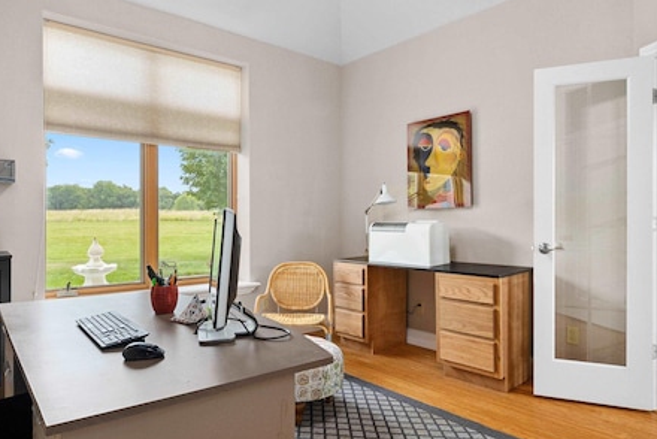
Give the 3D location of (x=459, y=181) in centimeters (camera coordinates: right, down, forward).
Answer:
(105, -31, 391)

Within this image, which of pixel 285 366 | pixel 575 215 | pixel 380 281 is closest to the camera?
pixel 285 366

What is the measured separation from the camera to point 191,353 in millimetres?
1421

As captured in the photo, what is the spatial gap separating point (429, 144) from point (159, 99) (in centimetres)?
224

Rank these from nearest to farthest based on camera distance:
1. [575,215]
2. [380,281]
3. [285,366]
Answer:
[285,366]
[575,215]
[380,281]

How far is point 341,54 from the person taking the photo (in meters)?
4.80

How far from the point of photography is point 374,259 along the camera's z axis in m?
3.91

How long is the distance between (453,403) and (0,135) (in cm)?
331

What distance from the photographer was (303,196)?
4.57 m

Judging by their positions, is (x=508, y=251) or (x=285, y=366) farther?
(x=508, y=251)

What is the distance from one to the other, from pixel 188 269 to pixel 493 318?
2454mm

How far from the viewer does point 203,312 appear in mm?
1855

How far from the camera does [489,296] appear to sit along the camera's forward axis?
3154 millimetres

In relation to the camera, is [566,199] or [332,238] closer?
[566,199]

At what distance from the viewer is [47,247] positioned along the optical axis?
326 cm

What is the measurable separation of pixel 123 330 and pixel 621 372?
2830 millimetres

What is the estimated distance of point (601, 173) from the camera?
3.04 m

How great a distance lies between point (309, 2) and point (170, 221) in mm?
2250

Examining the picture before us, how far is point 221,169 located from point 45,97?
148 cm

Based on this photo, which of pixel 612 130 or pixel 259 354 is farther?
pixel 612 130

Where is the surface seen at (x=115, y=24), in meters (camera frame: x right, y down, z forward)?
(-1.54, -1.41, 3.43)

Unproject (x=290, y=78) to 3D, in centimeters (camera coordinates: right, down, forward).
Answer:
(-36, -132, 449)

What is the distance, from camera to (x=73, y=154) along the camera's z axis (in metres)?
3.44
